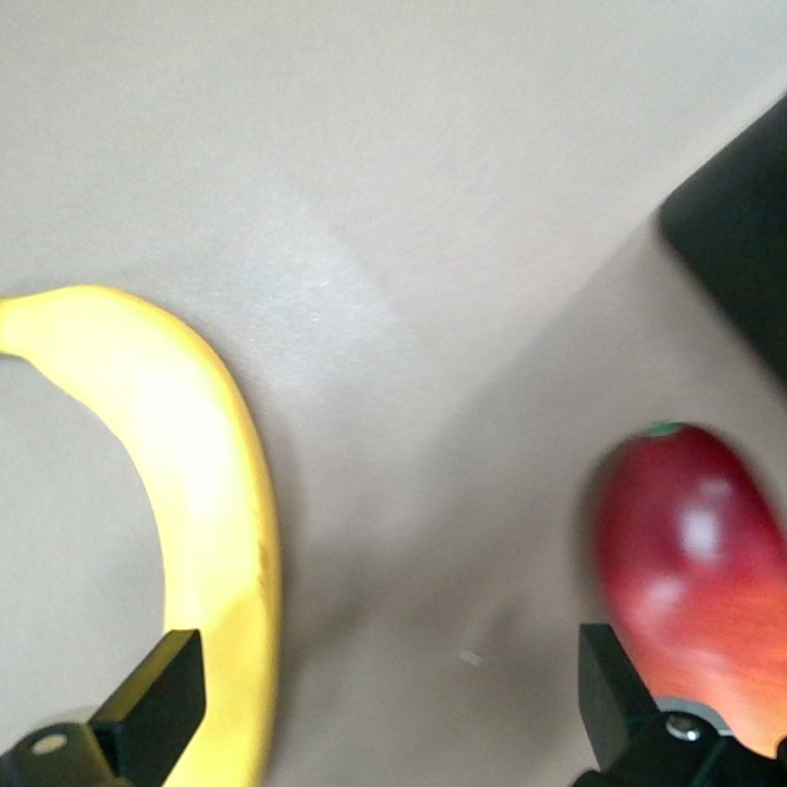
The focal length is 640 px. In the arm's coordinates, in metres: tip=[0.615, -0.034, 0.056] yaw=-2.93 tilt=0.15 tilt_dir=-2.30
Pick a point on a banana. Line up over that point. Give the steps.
Banana: at (113, 351)
Where the gripper would land: (385, 574)
Error right in the image ≈ -0.081 m
Error up in the image ≈ 0.079 m
Image right, in the arm's axes = (cos(yaw), sin(yaw)) = (cos(-2.93), sin(-2.93)) = (-0.978, -0.210)
Image up, in the arm's axes = (-sin(yaw), cos(yaw)) = (0.210, -0.978)
Move = error right * image right + error up * image up = -0.081 * (-0.978, -0.210) + 0.079 * (0.210, -0.978) = (0.096, -0.060) m
New position = tip + move = (0.615, -0.034) + (0.096, -0.060) = (0.711, -0.094) m
Length of the move = sqrt(0.096^2 + (-0.060)^2) = 0.113 m
Lined up before moving (within 0.02 m)? 0.113 >= 0.02, so no
